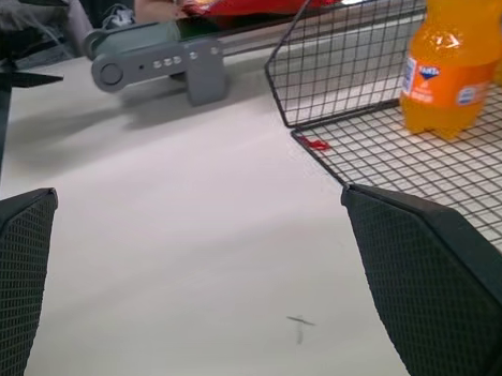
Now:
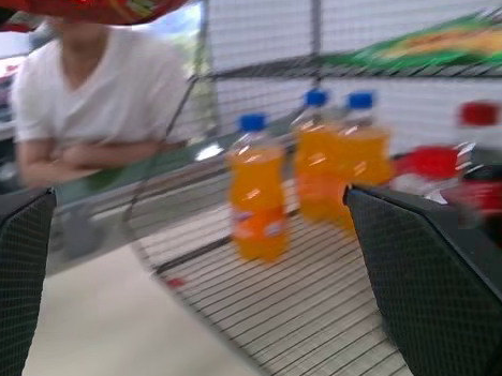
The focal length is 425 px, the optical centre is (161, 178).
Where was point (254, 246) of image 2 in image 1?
[428, 117]
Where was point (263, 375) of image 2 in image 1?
hidden
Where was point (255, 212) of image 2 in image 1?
[449, 69]
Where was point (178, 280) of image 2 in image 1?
[319, 143]
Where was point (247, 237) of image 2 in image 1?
[422, 103]
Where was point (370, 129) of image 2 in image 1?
out of view
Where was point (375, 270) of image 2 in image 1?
on the gripper
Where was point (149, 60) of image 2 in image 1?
out of view
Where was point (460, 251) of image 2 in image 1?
on the gripper
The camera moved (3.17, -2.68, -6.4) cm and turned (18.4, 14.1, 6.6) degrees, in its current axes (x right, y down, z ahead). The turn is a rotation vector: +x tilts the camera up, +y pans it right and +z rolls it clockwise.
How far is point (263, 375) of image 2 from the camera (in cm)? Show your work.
Match in image 1: hidden, so can't triangulate
Estimated depth: about 31.3 cm
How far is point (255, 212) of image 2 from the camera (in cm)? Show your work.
Match in image 1: (449, 69)
Lens distortion: small
Corrected for the turn = (449, 69) rotated by (-18.4, -14.1, -6.6) degrees = (304, 191)
Shift in x = 304 - 255 = 49 px
Pixels from centre = 304 - 161 = 143 px
Depth = (focal length * move right - pixels from centre * move ahead) / shift = (425 * 3.17 - 143 * (-6.4)) / 49 = (1347.25 - (-915.2)) / 49 = 2262.45 / 49 = 46.2 cm
